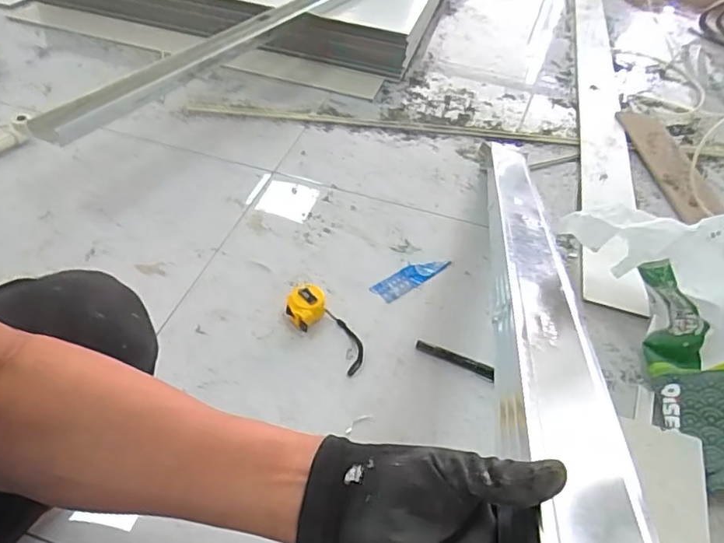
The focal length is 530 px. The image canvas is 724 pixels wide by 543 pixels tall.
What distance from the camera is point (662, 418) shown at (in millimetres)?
778

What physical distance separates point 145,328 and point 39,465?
0.141 m

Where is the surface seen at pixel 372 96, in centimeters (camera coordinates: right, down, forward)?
(2.5, -44.7, 137.0)

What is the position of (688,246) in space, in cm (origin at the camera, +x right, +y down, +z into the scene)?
(46.9, -3.5, 79.3)

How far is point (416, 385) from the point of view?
0.801 metres

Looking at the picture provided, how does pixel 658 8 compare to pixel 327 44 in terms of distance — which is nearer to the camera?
pixel 327 44

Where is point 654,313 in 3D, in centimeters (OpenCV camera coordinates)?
(48.6, 7.0, 91.5)

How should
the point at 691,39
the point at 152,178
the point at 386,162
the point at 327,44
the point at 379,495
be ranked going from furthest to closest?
1. the point at 691,39
2. the point at 327,44
3. the point at 386,162
4. the point at 152,178
5. the point at 379,495

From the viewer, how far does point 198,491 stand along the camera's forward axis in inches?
11.68

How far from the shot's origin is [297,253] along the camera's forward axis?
968mm

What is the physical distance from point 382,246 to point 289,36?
2.188 ft

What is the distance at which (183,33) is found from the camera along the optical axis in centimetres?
135.9

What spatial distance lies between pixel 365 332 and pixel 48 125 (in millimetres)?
606

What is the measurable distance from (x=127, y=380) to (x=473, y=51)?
4.692ft

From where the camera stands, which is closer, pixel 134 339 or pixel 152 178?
pixel 134 339

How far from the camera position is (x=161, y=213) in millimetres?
988

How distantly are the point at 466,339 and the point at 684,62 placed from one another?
116.8 centimetres

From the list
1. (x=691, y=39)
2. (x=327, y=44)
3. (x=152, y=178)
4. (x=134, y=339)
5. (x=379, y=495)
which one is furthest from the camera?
(x=691, y=39)

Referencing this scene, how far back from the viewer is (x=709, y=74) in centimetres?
145.3

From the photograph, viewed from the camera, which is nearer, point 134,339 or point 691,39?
point 134,339

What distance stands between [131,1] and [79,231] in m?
0.717

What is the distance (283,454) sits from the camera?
312 mm

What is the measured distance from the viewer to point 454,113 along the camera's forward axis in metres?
1.344
